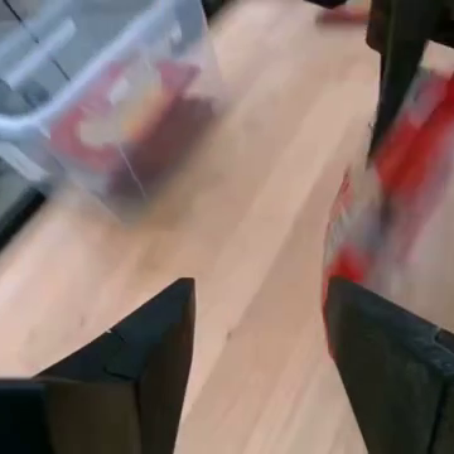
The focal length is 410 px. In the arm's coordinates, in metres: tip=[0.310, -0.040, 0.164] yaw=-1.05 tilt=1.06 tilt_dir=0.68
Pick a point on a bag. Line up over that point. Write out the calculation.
Bag: at (392, 189)
Where the gripper would land: (325, 449)
Offset right in the picture: about 0.055 m
Offset up in the picture: about 0.079 m
Picture right, in the arm's axes = (cos(yaw), sin(yaw)) = (cos(-1.05), sin(-1.05)) = (0.498, -0.867)
Picture up, in the arm's axes = (-sin(yaw), cos(yaw)) = (0.867, 0.498)
Move = offset right * picture right + offset up * picture up = 0.055 * (0.498, -0.867) + 0.079 * (0.867, 0.498) = (0.096, -0.008) m
New position = tip + move = (0.310, -0.040) + (0.096, -0.008) = (0.406, -0.048) m
Distance to move = sqrt(0.096^2 + (-0.008)^2) = 0.096 m
Lined up before the move (within 0.02 m)? 0.096 >= 0.02, so no
